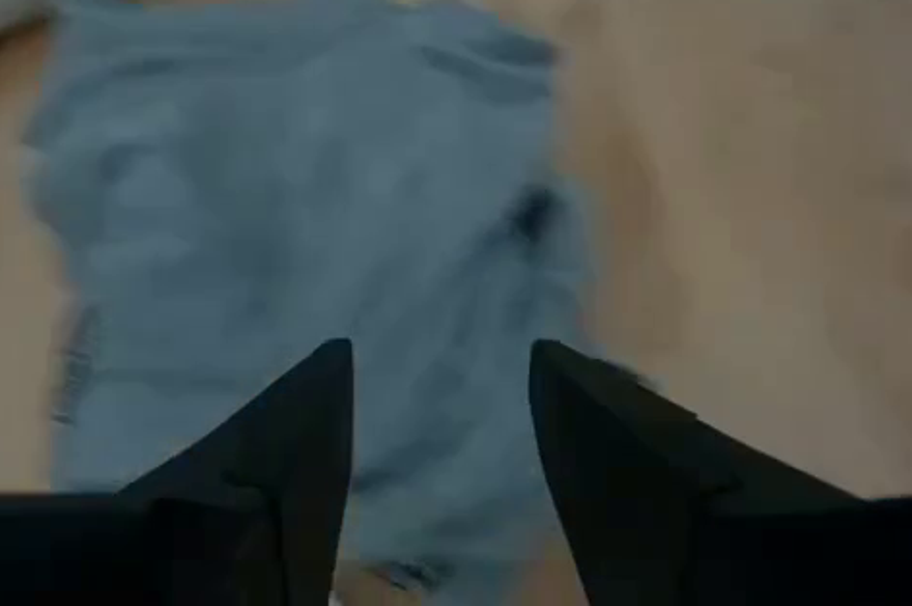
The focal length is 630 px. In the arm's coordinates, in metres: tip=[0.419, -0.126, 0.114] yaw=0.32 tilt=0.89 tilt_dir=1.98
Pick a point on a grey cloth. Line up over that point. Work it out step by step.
Grey cloth: at (298, 192)
Where the gripper would land: (465, 492)
Error right in the image ≈ -0.059 m
Error up in the image ≈ 0.114 m
Image right, in the arm's axes = (cos(yaw), sin(yaw)) = (cos(0.32), sin(0.32)) = (0.949, 0.315)
Image up, in the arm's axes = (-sin(yaw), cos(yaw)) = (-0.315, 0.949)
Move = error right · image right + error up · image up = -0.059 · (0.949, 0.315) + 0.114 · (-0.315, 0.949) = (-0.092, 0.090) m
New position = tip + move = (0.419, -0.126) + (-0.092, 0.090) = (0.327, -0.036) m
Distance to move = √((-0.092)² + 0.090²) = 0.129 m
Already lined up (within 0.02 m)? 0.129 ≥ 0.02, so no
